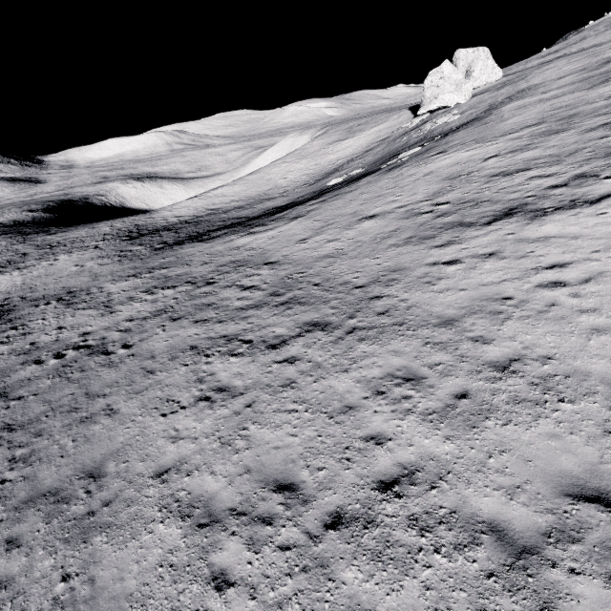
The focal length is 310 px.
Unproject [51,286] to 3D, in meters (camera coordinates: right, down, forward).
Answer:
(-23.71, -1.73, 28.47)

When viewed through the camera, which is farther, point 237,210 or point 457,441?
point 237,210

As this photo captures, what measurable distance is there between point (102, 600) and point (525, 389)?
9886 mm

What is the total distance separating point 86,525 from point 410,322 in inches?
406

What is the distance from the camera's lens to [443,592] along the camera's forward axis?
4785 millimetres

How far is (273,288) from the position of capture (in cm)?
1526

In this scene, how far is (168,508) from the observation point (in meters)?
7.22

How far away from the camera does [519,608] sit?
14.5 feet

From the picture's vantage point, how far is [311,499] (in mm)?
6480

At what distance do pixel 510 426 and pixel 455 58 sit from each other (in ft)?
219

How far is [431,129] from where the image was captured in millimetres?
36812

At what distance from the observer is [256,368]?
10.6 metres

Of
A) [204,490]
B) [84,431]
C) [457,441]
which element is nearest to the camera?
[457,441]

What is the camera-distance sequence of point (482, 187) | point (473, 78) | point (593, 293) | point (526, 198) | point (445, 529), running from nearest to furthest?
1. point (445, 529)
2. point (593, 293)
3. point (526, 198)
4. point (482, 187)
5. point (473, 78)

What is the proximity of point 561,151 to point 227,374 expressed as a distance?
20112 mm

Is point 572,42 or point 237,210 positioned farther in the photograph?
point 572,42

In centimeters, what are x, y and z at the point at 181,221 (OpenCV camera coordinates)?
(-1901, -1284, 4697)

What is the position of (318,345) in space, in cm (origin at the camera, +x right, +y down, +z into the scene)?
(45, 138, 1061)

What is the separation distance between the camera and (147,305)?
18297 millimetres

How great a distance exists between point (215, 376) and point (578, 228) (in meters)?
14.0

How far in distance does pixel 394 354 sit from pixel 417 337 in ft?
3.15

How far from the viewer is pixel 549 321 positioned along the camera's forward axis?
8.32 metres

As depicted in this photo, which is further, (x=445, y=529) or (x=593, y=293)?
(x=593, y=293)
